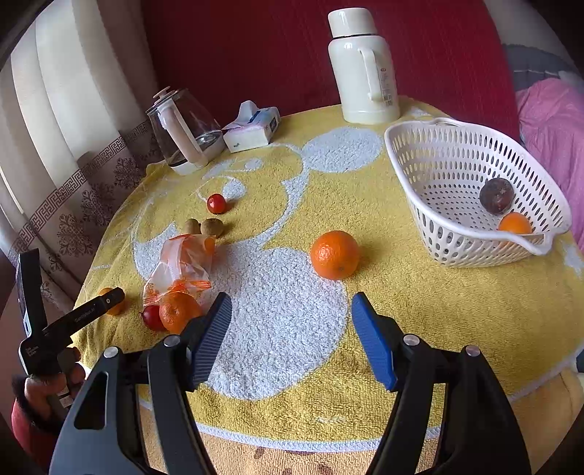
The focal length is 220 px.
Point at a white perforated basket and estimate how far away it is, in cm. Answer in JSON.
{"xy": [442, 164], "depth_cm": 19.9}
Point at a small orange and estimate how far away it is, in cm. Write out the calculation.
Location: (335, 251)
Opposite edges: (310, 255), (359, 255)
Size in the image = 359 - 310 = 49 px
Physical size ≈ 3.8 cm
Distance from the camera = focal length × physical size / size in the image = 220 × 3.8 / 49 = 17.1 cm
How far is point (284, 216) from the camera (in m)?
0.256
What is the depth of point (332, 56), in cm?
31.7
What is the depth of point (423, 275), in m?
0.156
